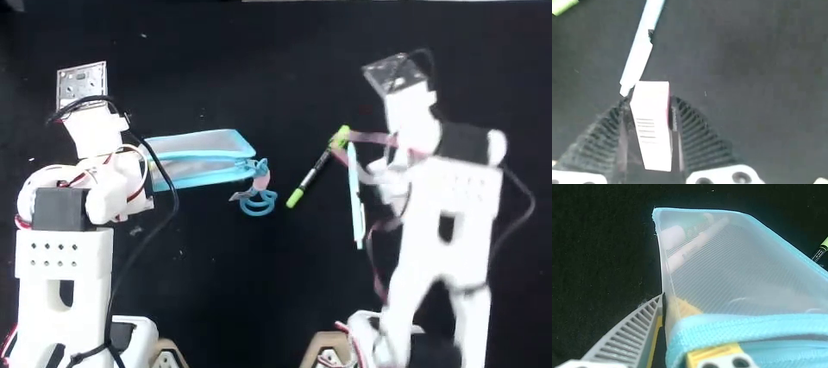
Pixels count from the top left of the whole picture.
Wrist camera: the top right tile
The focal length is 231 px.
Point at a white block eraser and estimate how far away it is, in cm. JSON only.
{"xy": [652, 126], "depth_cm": 12.1}
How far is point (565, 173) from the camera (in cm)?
7.7
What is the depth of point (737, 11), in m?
0.234
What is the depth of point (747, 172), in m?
0.078
